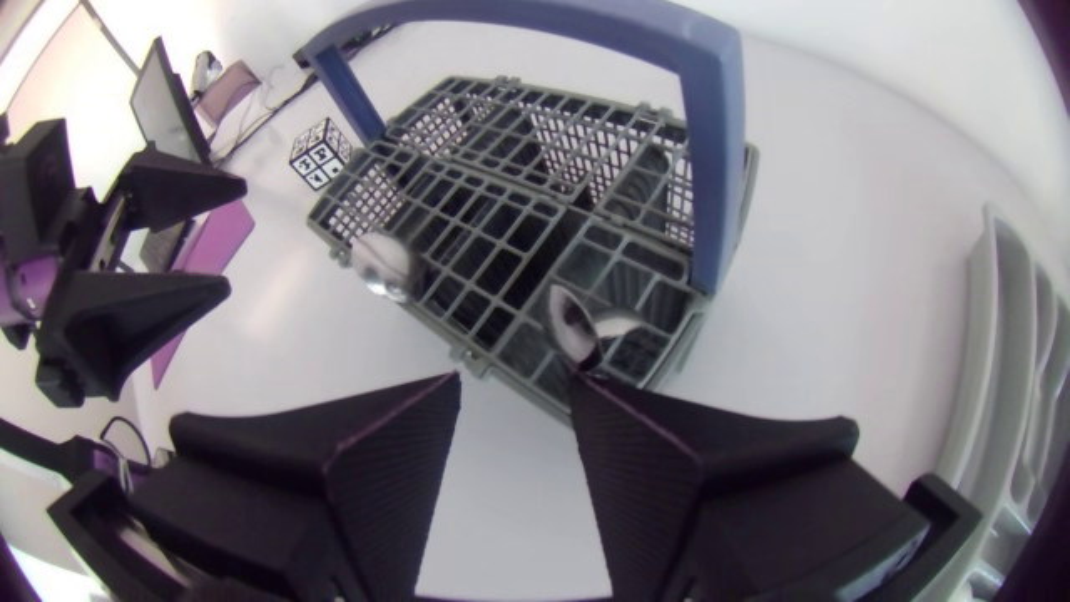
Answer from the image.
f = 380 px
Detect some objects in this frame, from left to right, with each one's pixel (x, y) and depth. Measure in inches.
white marker cube: [321, 153], 16.0 in
metal spoon: [385, 265], 5.8 in
gray dishwasher cutlery basket: [504, 189], 6.8 in

